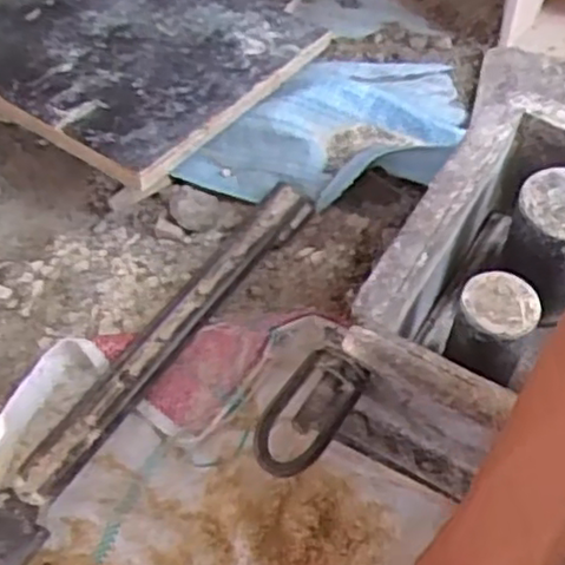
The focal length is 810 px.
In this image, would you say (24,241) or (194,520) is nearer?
(194,520)

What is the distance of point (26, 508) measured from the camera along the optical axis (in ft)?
1.60

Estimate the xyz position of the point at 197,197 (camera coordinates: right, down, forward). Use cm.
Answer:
(-6.6, -6.6, 62.7)

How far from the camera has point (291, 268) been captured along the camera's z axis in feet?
2.00

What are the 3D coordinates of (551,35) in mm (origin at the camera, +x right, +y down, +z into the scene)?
(239, -219, 703)

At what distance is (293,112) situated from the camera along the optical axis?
0.65m

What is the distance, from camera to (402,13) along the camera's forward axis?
759 millimetres

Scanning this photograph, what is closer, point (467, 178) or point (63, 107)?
point (467, 178)

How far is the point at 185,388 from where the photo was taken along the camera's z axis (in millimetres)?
541

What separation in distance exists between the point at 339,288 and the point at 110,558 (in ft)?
0.79

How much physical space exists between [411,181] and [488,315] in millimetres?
209

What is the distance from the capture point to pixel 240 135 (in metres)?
0.66

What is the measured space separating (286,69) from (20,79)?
211 millimetres

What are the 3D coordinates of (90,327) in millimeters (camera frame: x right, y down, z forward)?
(-136, 31, 577)

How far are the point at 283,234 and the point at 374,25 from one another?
10.15 inches

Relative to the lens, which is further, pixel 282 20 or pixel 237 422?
pixel 282 20

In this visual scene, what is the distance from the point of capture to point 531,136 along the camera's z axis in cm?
53.5

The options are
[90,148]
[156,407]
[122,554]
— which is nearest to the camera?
[122,554]

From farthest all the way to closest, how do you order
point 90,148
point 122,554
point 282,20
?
point 282,20, point 90,148, point 122,554

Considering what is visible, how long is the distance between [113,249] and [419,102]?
11.16 inches

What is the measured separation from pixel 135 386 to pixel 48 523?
0.10 meters

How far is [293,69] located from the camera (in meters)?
0.68

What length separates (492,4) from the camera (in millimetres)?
769
